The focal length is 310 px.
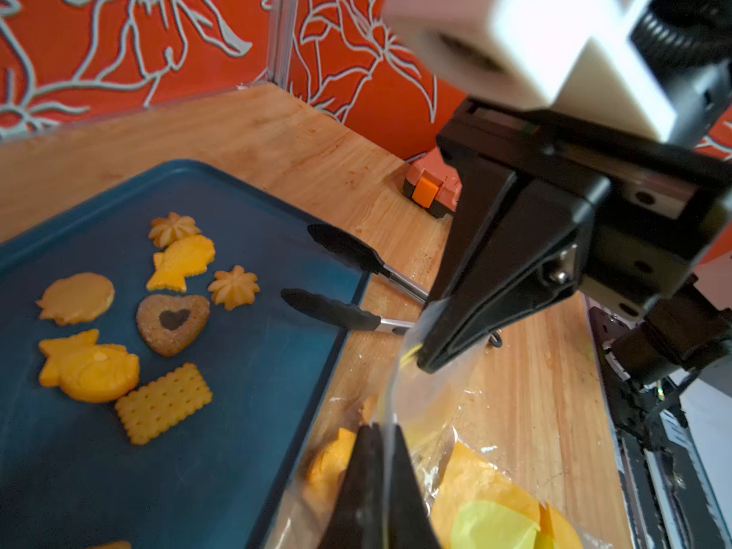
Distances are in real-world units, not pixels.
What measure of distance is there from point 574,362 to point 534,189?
0.383 meters

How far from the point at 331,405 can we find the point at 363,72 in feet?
2.080

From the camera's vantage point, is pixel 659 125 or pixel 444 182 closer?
pixel 659 125

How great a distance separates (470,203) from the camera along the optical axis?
0.400ft

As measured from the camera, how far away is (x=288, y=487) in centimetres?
21.5

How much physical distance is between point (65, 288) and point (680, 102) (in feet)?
1.149

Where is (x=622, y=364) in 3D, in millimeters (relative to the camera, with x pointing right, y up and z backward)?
(345, -113, -395)

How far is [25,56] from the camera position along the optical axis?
13.58 inches

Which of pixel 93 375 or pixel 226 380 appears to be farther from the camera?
pixel 226 380

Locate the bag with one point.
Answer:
(434, 403)

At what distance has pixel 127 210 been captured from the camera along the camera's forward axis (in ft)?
1.058

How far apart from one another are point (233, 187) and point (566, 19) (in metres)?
0.397

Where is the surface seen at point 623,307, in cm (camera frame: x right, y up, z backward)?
(10.4, -1.2, -11.8)

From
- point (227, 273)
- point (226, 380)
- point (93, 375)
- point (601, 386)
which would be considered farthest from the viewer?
point (601, 386)

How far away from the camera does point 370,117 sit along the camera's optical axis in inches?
27.14

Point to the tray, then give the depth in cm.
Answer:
[250, 379], 25.2 cm

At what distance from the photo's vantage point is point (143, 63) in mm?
453

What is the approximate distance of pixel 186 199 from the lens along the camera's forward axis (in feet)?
1.173

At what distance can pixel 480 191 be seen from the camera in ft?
0.392
